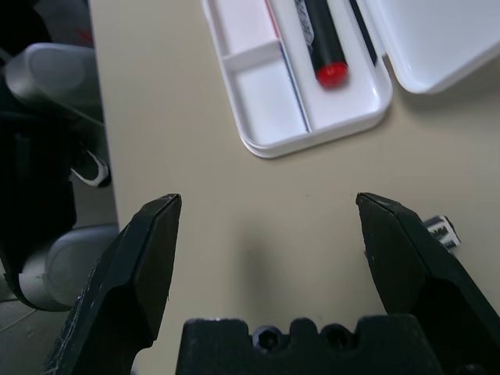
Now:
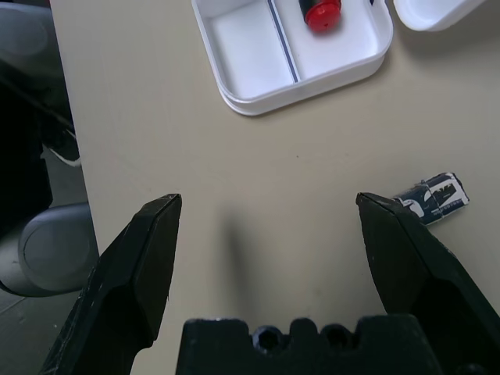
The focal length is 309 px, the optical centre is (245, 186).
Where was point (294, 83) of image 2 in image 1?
[305, 132]
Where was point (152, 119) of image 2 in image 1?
[180, 157]
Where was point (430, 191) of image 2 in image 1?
hidden
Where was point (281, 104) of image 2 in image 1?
[294, 149]
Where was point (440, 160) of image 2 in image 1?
[435, 204]
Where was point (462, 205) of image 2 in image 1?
[454, 245]
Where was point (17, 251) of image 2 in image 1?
[44, 269]
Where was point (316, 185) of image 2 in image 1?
[324, 222]
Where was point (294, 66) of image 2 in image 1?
[305, 116]
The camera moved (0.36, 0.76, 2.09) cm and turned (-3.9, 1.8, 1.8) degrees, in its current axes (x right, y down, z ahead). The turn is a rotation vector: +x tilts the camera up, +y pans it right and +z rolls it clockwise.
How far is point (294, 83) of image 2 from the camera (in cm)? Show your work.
Same point in image 1: (305, 132)
Lens distortion: small
Corrected for the turn = (305, 132) rotated by (3.9, -1.8, -1.8) degrees = (294, 109)
Parallax in y = 109 − 83 = 26 px
Pixels from centre = 109 − 186 = -77 px
Depth = (focal length × move down − pixels from centre × move ahead) / parallax = (309 × 0.76 − (-77) × 2.09) / 26 = (234.84 − (-160.93)) / 26 = 395.77 / 26 = 15.2 cm
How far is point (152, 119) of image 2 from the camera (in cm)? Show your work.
Same point in image 1: (180, 157)
Lens distortion: small
Corrected for the turn = (180, 157) rotated by (3.9, -1.8, -1.8) degrees = (168, 138)
Parallax in y = 138 − 119 = 19 px
Pixels from centre = 138 − 186 = -48 px
Depth = (focal length × move down − pixels from centre × move ahead) / parallax = (309 × 0.76 − (-48) × 2.09) / 19 = (234.84 − (-100.32)) / 19 = 335.16 / 19 = 17.6 cm
